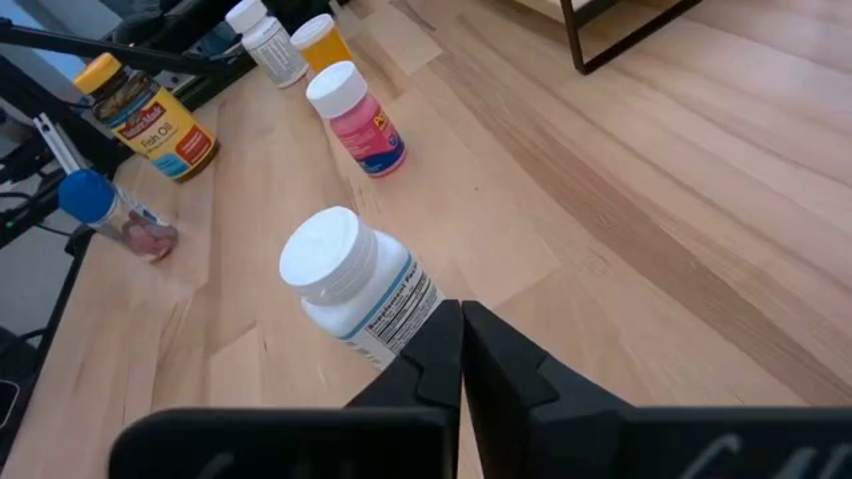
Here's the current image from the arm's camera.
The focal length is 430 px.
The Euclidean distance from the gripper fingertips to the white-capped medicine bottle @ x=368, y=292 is 0.075 m.
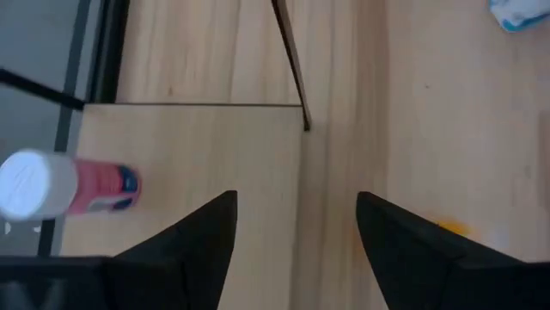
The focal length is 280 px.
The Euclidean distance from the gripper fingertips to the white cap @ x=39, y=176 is 0.145 m.
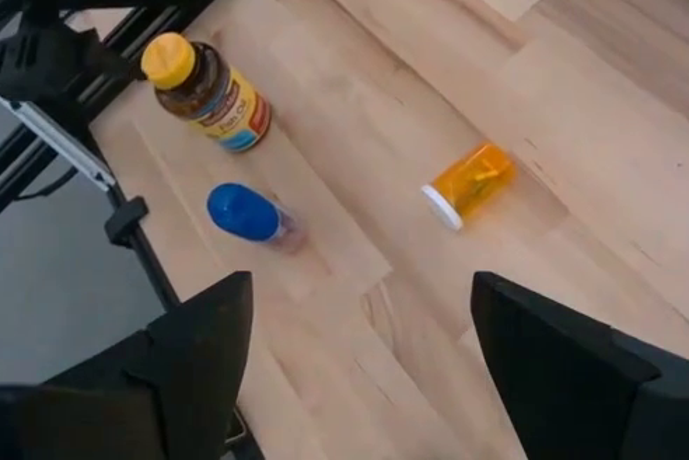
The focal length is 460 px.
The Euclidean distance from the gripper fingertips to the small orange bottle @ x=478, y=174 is 0.283 m.
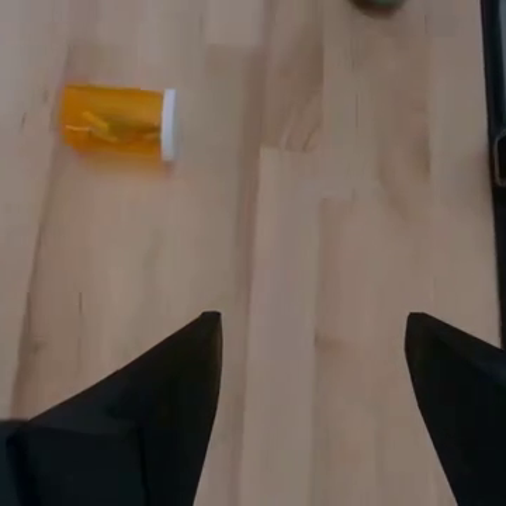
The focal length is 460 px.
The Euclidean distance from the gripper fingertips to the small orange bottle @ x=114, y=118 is 0.225 m.
